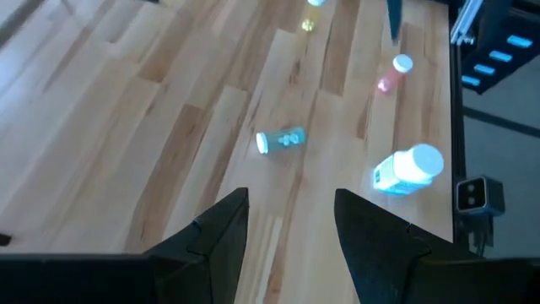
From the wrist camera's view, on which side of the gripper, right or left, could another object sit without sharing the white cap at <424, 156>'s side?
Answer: Left
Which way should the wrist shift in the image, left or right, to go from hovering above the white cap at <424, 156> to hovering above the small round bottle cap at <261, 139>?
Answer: Left
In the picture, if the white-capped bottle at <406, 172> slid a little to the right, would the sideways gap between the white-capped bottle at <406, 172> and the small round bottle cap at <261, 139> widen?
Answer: Yes
